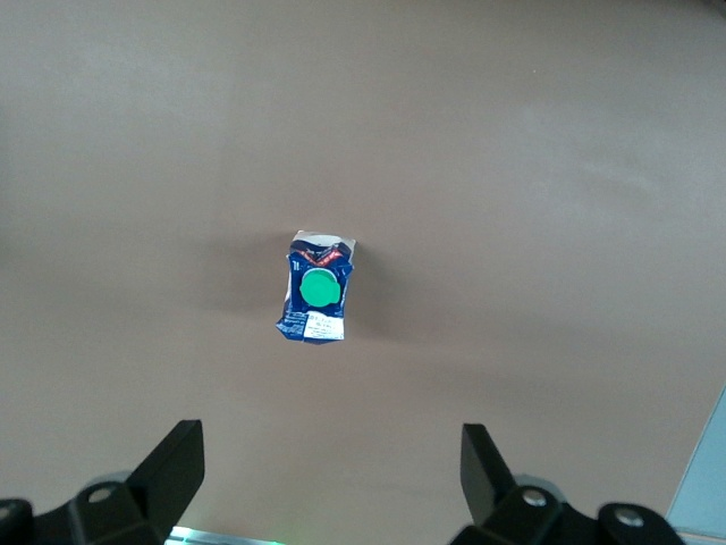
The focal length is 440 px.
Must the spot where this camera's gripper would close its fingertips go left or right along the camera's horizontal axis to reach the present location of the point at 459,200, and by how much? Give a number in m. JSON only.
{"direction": "right", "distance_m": 0.132}

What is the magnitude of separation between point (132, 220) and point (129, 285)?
0.085m

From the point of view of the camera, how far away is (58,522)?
0.102 metres

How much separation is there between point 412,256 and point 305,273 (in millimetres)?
220

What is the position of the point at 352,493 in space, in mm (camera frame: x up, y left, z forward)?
(-324, 20, 646)

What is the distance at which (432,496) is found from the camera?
0.653m

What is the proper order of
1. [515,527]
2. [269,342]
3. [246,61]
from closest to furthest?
[515,527]
[246,61]
[269,342]

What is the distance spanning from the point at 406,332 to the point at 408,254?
0.106m

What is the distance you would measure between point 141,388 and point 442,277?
1.437ft

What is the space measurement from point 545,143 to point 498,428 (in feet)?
1.308

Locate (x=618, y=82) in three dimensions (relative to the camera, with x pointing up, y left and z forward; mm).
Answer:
(239, -315, 541)

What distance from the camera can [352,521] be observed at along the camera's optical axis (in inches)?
25.84

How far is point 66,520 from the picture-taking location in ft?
0.330

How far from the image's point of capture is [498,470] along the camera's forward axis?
11.7 centimetres

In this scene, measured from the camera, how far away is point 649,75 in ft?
1.773

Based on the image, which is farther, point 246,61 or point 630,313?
point 630,313

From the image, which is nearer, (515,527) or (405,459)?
(515,527)

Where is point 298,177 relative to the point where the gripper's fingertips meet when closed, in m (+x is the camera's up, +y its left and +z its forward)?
(0.180, 0.073, 0.385)

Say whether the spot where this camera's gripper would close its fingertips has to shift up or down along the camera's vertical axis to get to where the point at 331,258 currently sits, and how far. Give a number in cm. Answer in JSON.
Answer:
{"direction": "up", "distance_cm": 7.4}

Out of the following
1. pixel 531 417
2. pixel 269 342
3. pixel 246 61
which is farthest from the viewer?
pixel 531 417

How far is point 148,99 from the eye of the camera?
522 mm

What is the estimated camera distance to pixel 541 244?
580mm

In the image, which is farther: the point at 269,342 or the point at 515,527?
the point at 269,342

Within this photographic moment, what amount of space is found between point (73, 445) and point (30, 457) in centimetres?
6.3

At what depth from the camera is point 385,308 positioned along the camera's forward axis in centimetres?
58.9

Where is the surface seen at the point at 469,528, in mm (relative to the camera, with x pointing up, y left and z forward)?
(-51, -21, 87)

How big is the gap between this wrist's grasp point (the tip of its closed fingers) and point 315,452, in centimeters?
50.9
